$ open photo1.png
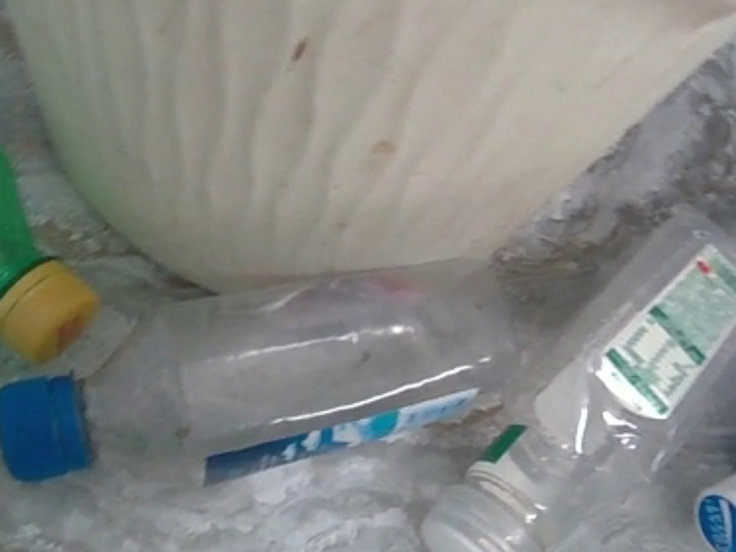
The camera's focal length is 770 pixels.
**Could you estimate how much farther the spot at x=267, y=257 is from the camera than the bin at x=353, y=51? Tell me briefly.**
9.6cm, approximately.

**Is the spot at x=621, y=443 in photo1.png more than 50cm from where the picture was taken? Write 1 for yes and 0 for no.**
0

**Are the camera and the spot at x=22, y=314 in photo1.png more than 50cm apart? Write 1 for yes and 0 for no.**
0

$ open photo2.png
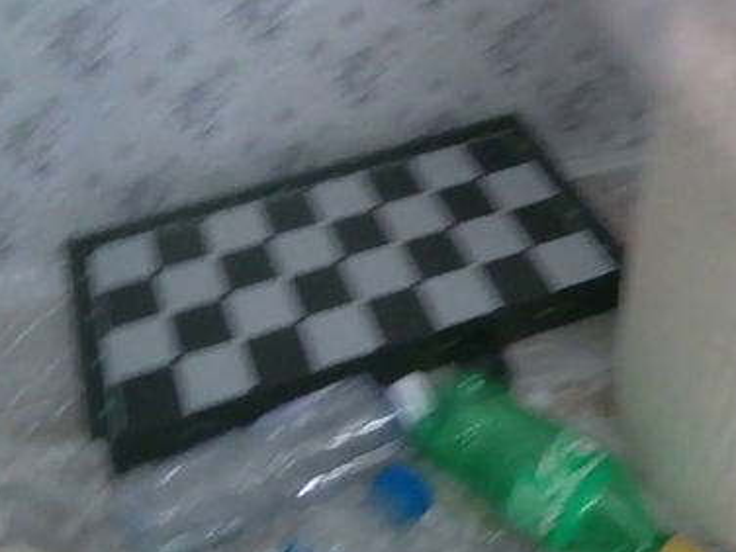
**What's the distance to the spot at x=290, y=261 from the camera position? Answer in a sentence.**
It's 52.2cm away.

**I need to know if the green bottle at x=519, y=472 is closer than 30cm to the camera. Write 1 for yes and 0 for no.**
0

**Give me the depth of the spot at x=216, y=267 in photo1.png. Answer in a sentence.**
The spot at x=216, y=267 in photo1.png sits about 27.0cm away.

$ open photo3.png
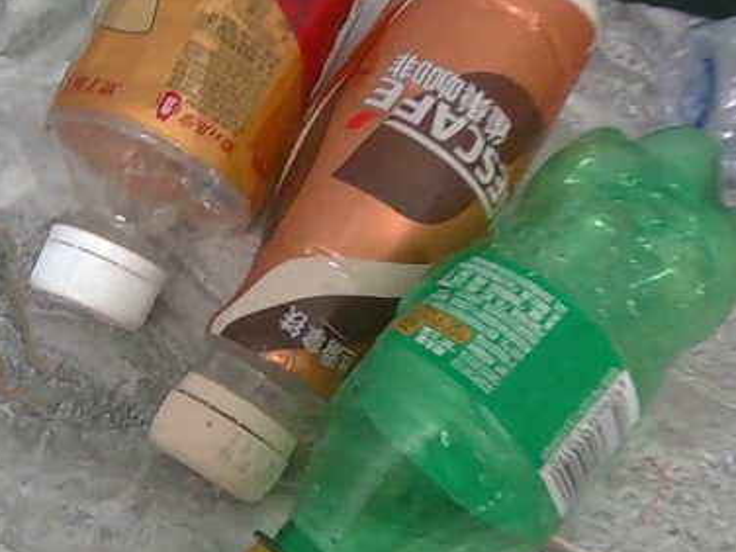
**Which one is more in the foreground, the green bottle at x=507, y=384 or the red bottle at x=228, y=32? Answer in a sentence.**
Pretty sure it's the green bottle.

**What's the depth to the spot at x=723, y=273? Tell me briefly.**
Close to 18.2cm.

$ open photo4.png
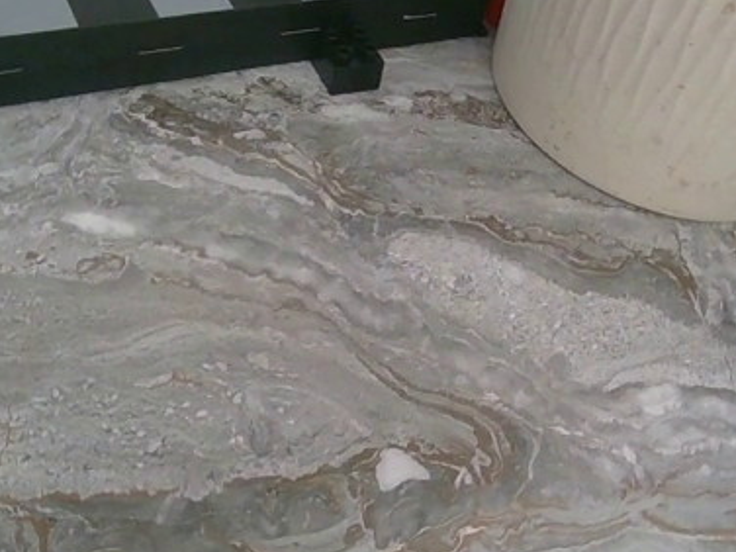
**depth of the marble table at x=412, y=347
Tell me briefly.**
34.7cm or so.

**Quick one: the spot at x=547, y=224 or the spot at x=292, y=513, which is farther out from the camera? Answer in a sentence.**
The spot at x=547, y=224 is the farther one.

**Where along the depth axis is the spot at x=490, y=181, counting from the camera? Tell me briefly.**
Around 42.7cm.

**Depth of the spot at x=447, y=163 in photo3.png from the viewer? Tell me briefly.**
Somewhere near 18.5cm.

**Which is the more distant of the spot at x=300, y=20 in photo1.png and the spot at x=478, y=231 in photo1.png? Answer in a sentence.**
My answer is the spot at x=478, y=231 in photo1.png.

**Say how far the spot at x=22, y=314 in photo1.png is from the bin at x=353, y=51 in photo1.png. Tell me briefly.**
About 13.9cm, straight-line.

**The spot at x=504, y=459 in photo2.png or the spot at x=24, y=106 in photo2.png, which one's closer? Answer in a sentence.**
The spot at x=504, y=459 in photo2.png is the nearer one.

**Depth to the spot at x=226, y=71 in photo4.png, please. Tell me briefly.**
44.5cm, roughly.

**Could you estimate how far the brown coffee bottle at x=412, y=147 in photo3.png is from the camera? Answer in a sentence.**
I'd say 18.4cm.

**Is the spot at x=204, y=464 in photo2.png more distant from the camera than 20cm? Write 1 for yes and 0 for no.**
1

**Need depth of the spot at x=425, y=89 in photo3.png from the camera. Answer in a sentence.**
It's about 18.8cm away.

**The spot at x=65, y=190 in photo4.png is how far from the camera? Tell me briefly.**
Around 37.3cm.

